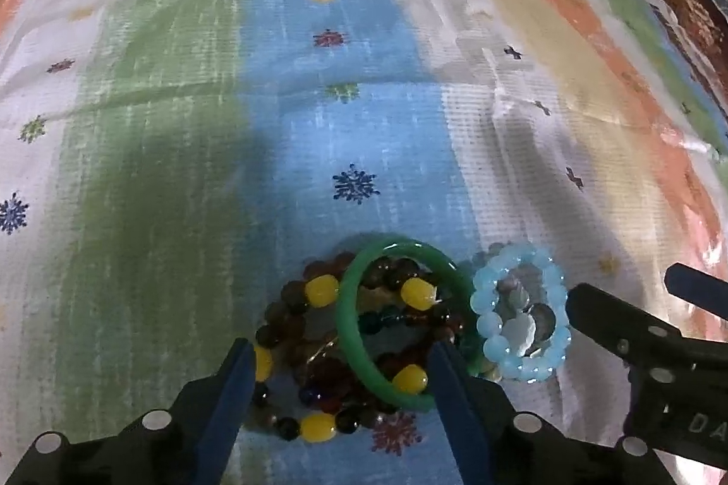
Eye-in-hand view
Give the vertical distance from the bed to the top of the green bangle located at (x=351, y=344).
It reaches 23 millimetres.
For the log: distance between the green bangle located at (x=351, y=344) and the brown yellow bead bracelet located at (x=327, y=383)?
The distance is about 25 millimetres.
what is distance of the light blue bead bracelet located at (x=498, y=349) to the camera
It's 156 millimetres away.
